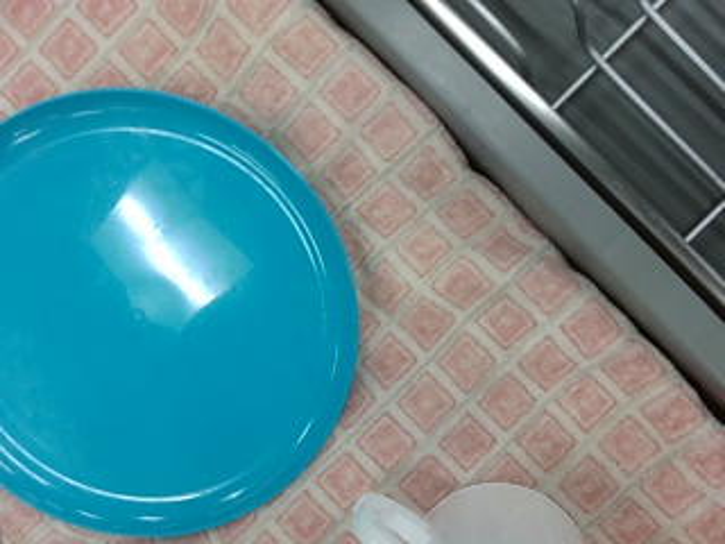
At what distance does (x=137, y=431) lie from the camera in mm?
279

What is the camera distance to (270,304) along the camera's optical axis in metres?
0.27

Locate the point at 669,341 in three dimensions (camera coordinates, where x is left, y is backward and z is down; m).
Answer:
(-0.107, -0.252, 0.025)

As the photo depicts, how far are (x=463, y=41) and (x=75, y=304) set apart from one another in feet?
0.59

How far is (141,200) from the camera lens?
0.27 meters

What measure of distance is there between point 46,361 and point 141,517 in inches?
2.88

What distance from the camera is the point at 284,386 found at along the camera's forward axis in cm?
27.3

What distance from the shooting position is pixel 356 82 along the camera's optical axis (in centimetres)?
25.7

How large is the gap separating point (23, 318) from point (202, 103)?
4.39 inches

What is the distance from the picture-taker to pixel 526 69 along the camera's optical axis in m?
0.31

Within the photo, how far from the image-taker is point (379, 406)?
27.2 cm

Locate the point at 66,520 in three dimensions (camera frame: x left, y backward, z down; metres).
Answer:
(0.124, -0.281, 0.100)

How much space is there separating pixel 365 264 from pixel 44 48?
14.9cm

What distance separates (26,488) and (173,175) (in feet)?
0.46

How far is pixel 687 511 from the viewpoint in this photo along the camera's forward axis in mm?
262

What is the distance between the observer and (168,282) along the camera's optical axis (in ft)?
0.90

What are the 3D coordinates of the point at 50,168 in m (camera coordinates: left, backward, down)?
(0.125, -0.270, -0.039)

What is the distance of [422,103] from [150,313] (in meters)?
0.13
